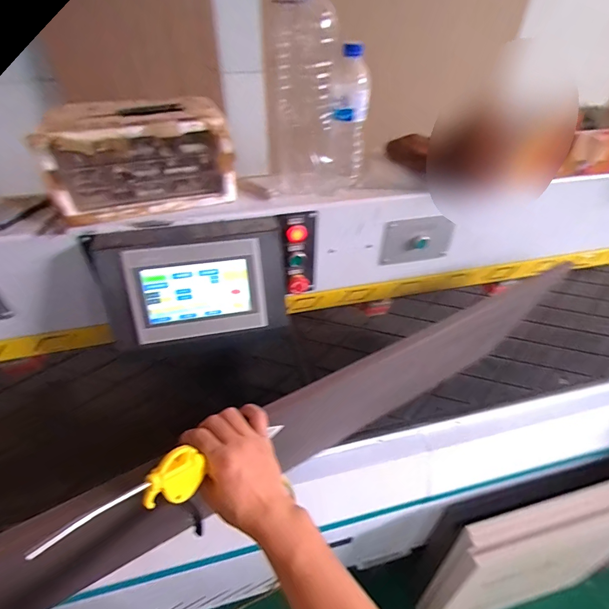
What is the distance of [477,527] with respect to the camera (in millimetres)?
852

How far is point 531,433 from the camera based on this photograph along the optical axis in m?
0.898

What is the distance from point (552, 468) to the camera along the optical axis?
0.951 m

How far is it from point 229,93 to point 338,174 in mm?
1303

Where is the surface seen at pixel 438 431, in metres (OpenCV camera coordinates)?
(0.314, 0.298, 0.856)

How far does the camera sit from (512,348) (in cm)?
101.7

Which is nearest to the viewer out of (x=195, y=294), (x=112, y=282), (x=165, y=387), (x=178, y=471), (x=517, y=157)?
(x=178, y=471)

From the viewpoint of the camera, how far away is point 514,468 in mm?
921

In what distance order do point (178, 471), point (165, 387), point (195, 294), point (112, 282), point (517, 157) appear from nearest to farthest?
point (178, 471)
point (195, 294)
point (112, 282)
point (517, 157)
point (165, 387)

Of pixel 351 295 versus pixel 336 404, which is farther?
pixel 351 295

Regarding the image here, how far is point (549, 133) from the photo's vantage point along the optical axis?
26.73 inches

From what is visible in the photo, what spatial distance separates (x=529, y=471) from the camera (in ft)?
3.079

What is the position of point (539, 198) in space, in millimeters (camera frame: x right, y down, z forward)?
(472, -212, 733)

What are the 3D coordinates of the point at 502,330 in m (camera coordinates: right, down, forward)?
(0.469, 0.061, 0.864)

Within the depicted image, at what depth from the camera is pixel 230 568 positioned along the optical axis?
94.7 cm

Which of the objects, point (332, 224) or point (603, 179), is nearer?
point (332, 224)

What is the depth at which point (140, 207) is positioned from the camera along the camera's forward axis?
58.3 cm

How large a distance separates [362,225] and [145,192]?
38.0 cm

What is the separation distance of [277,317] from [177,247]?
19.4cm

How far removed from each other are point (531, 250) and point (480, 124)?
12.45 inches

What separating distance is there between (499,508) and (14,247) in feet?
3.882

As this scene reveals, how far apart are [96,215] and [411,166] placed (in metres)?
0.575

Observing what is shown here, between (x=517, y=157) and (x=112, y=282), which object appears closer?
(x=112, y=282)
